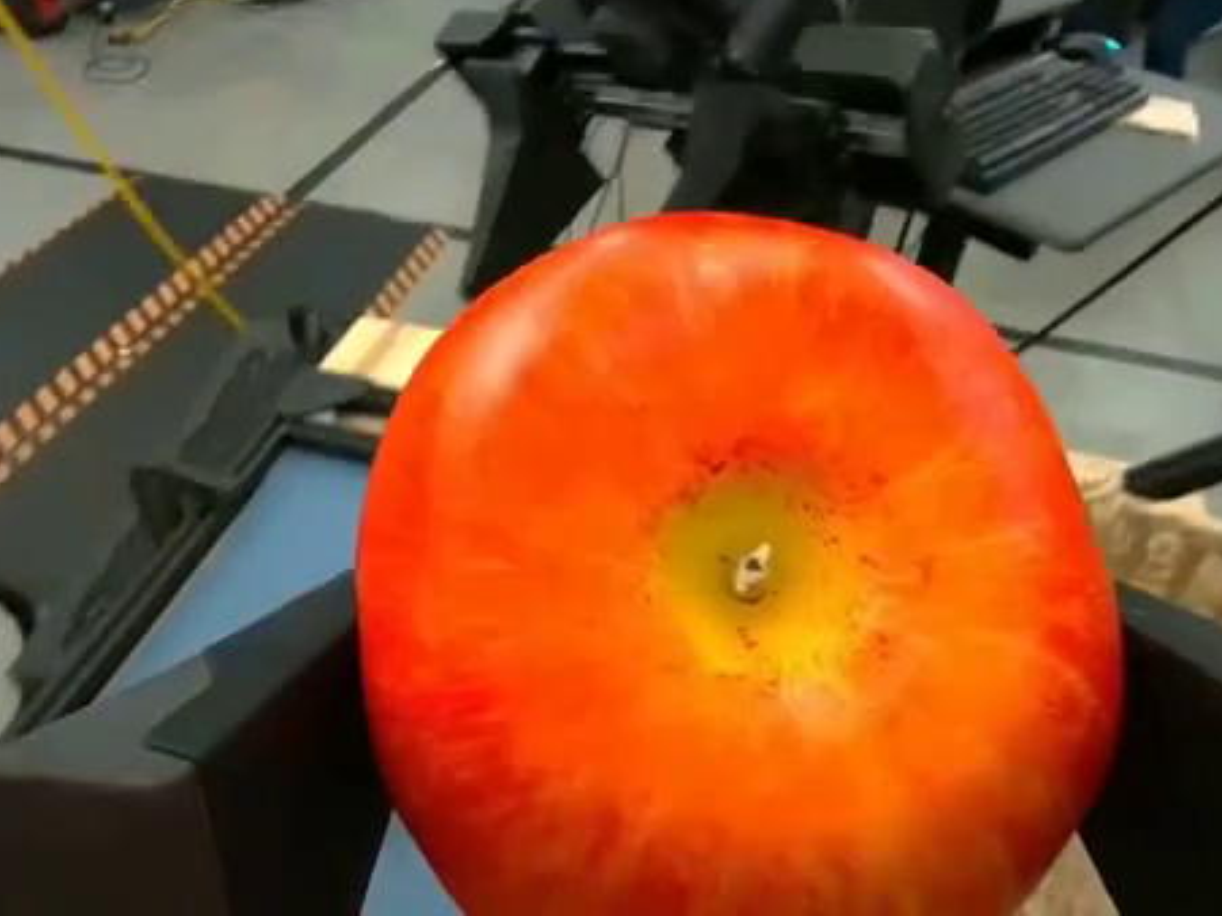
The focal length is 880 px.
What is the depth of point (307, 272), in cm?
244.0
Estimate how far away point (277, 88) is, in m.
3.337
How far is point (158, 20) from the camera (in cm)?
375.1
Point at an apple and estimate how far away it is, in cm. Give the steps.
Position in the image: (741, 643)
Endpoints: (359, 565), (1101, 565)
Size in pixels = 1101 − 359 = 742 px
Actual size ≈ 6.4 cm
Distance from the camera = focal length × actual size / size in pixels = 880 × 6.4 / 742 = 7.6 cm
